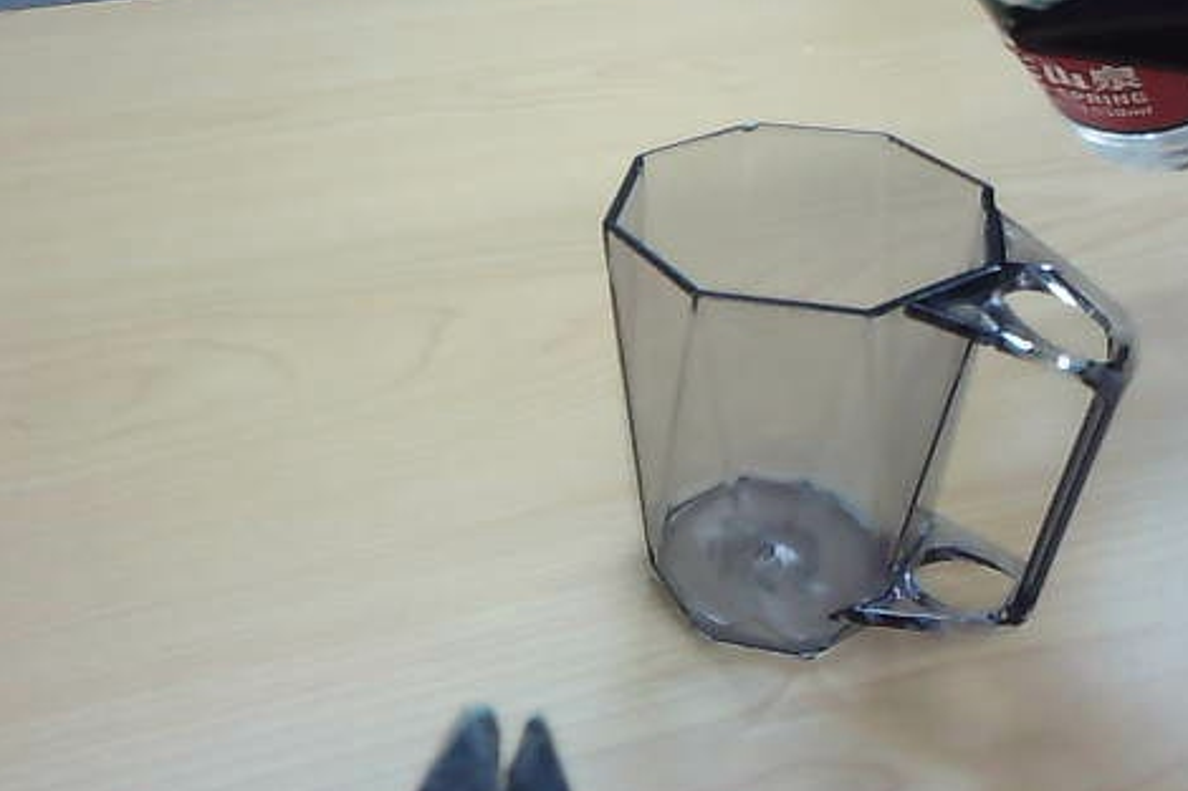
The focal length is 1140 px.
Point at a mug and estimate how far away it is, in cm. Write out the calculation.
Pixel: (812, 279)
Edge pixels: (845, 129), (915, 627)
Apparent size = sqrt((915 - 845)^2 + (627 - 129)^2) = 503 px
Real size: about 11.4 cm
Depth = focal length * real size / apparent size = 1140 * 11.4 / 503 = 25.8 cm
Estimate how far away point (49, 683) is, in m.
0.263
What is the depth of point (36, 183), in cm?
46.5
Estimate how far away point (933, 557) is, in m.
0.273
